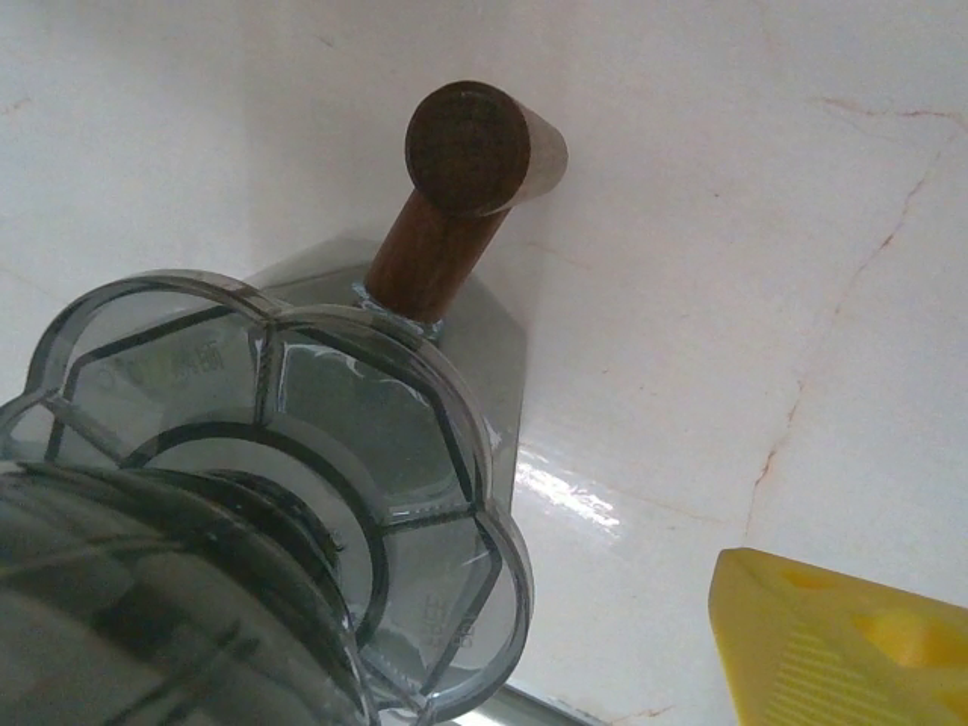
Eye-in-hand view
### In the image from the wrist camera, what shift lines the gripper up on the wooden handle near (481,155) in cm? Roughly is fine.
0 to the left; 6 up

### depth from camera for the wooden handle
In cm, please. Roughly is fine. Just the number.
9

